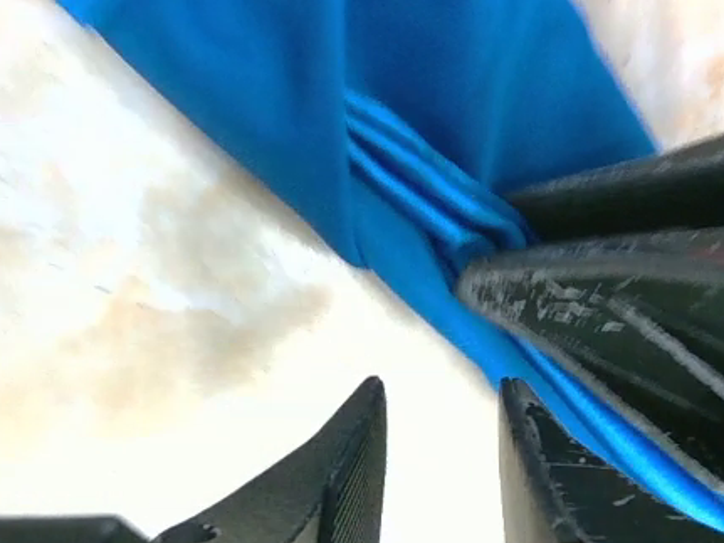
[request] How far off is the spot at pixel x=644, y=251 from whoever took this picture?
[reply] 14.0 centimeters
[request] Camera distance of the spot at pixel x=380, y=288?
[reply] 18.1 centimeters
[request] Distance of the spot at pixel x=57, y=165 from the lens?
[reply] 14.5 centimeters
[request] Can you tell if the spot at pixel x=340, y=328 is closer to the camera than the spot at pixel x=298, y=521? Write 1 for yes and 0 for no.
[reply] 0
